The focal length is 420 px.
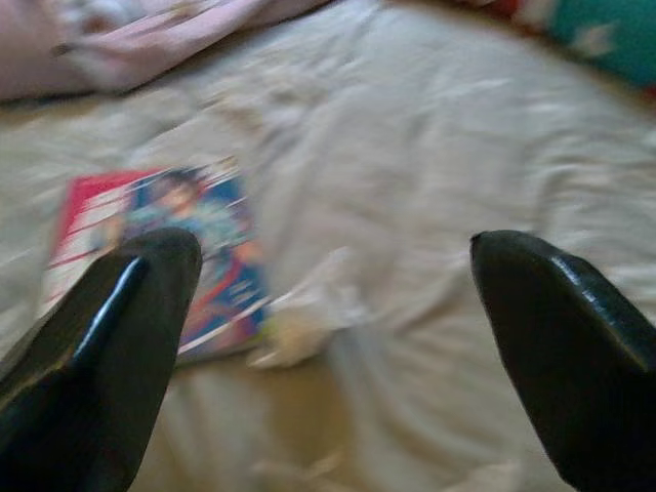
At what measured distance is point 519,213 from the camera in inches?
17.23

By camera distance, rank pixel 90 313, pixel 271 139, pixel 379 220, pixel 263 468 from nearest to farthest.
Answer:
pixel 90 313 → pixel 263 468 → pixel 379 220 → pixel 271 139

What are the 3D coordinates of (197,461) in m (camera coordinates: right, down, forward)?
(-0.076, 0.126, 0.239)

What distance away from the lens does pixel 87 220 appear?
34.0 centimetres

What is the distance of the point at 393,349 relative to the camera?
0.300m

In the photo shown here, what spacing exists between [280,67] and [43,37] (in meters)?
0.298

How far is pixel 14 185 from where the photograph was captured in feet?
1.230

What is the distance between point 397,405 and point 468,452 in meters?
0.051

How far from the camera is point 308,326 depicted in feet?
0.939

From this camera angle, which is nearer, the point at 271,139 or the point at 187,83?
the point at 271,139

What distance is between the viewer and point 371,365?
28.8 centimetres

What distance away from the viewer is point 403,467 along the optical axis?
9.59 inches

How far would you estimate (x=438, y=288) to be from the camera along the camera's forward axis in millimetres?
347

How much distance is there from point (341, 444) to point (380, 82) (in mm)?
528

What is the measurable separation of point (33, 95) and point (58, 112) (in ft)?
0.127

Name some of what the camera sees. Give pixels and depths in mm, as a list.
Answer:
- crumpled tissue (308, 313): 294 mm

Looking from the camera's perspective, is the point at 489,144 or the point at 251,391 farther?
the point at 489,144

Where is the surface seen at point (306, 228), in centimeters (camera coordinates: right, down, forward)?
(-1.8, -1.6, 37.8)
